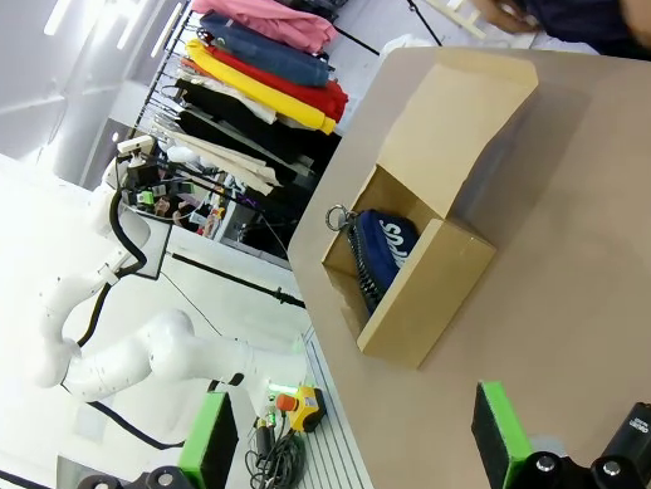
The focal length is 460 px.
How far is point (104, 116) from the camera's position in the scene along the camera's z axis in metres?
5.622

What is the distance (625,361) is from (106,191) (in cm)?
96.1

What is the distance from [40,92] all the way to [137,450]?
9.305 ft

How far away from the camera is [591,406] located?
31.3 cm

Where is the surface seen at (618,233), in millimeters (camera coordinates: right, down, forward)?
(261, -13, 349)

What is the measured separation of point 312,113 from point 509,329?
169.9cm

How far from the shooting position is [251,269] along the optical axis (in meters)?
2.292

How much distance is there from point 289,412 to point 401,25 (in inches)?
142.67

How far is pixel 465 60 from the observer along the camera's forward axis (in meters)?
0.552

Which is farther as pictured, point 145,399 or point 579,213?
point 145,399

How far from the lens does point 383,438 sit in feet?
1.795

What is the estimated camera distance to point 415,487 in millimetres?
457

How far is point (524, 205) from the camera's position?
0.477m

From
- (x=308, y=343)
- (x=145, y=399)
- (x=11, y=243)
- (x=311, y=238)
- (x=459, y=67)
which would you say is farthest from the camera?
(x=145, y=399)

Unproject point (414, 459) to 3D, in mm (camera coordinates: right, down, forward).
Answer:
(101, 248, 480)

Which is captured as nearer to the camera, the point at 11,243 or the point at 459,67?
the point at 459,67

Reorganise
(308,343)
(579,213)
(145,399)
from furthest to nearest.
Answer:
1. (145,399)
2. (308,343)
3. (579,213)

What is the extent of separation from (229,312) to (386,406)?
1403mm

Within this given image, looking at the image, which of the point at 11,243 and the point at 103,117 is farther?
the point at 103,117

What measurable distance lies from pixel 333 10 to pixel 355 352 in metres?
7.197

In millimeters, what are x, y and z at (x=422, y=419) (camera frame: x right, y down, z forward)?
(113, 203, 497)

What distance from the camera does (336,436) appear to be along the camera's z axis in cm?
90.2

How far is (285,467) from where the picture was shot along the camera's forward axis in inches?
39.55
